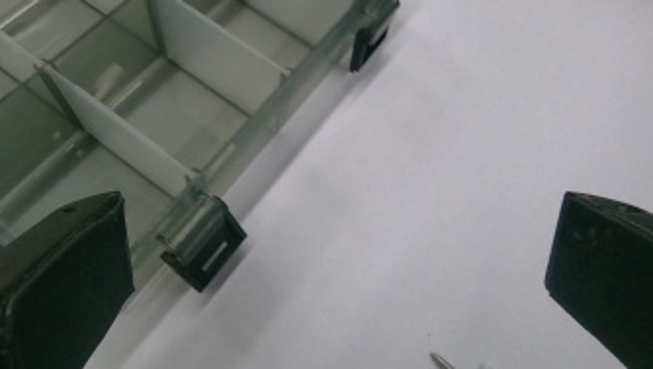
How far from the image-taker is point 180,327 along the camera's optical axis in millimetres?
148

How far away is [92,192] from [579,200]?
158 mm

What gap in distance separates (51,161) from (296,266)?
0.344ft

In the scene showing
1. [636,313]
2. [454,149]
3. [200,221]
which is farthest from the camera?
[454,149]

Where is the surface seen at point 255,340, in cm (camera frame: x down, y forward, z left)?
(5.7, 15.1, 2.6)

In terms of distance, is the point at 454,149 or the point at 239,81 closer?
the point at 239,81

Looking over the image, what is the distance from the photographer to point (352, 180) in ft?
0.603

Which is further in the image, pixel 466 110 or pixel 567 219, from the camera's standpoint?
pixel 466 110

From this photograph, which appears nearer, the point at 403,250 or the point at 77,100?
the point at 77,100

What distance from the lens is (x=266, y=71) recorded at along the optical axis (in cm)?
15.1

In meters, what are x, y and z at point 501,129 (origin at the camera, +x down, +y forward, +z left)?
(-0.026, 0.210, -0.083)

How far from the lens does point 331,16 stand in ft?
0.605

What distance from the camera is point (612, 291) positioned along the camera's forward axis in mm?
80

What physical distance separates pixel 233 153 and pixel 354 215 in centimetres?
6.3

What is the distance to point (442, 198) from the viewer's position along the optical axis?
0.189 metres

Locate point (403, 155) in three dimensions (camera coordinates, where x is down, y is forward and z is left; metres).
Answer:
(-0.013, 0.194, -0.034)

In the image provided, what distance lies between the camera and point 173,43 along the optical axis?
17.5 cm

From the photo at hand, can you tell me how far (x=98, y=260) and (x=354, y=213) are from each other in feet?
0.389

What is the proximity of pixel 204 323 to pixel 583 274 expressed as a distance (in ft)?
0.390

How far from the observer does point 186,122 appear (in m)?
0.178

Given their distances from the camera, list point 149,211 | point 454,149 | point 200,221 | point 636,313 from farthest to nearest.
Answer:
1. point 454,149
2. point 149,211
3. point 200,221
4. point 636,313

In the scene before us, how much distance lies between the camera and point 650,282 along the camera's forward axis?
0.074 meters

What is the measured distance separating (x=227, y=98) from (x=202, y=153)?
2.8 centimetres
